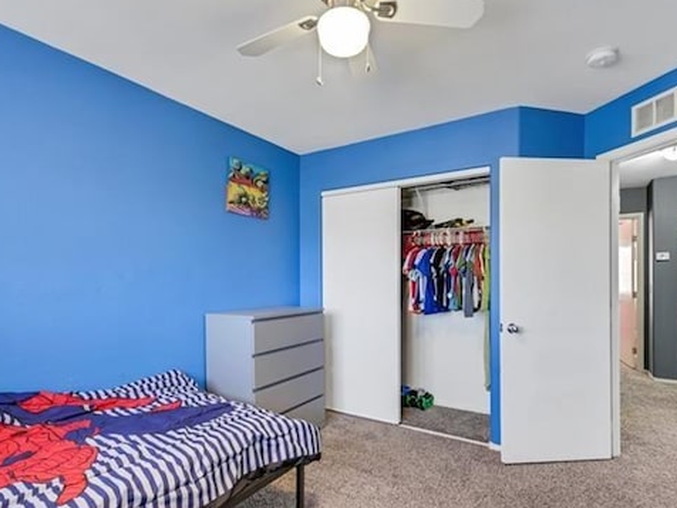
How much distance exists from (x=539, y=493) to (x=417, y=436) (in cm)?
97

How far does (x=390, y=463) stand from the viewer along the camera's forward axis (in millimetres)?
2536

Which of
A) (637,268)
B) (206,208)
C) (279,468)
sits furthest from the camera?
(637,268)

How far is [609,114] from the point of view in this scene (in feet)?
8.82

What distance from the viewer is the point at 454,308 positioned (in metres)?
3.41

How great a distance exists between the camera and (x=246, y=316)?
2.73m

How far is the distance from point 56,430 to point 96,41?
1874 millimetres

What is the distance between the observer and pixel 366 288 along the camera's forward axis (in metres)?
3.41

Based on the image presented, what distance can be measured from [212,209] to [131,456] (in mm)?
1829

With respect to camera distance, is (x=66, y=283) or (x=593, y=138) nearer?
(x=66, y=283)

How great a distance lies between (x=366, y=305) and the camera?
134 inches

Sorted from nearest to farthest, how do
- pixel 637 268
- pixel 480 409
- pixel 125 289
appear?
pixel 125 289 < pixel 480 409 < pixel 637 268

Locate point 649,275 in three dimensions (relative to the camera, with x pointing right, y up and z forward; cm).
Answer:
(375, -26, 478)

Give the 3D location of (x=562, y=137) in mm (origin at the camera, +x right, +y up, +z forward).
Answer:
(1577, 817, 2830)

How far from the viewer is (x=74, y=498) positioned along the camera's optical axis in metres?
1.27

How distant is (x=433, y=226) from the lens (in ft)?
11.9

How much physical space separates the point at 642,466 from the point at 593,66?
2415 millimetres

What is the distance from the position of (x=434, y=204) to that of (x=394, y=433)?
2079mm

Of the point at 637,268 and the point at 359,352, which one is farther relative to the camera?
the point at 637,268

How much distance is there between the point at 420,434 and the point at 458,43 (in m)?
2.61

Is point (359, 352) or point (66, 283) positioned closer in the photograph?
point (66, 283)

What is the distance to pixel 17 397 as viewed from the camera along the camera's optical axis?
1884 millimetres

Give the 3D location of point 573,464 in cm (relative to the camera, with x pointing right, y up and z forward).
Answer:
(150, -134, 249)
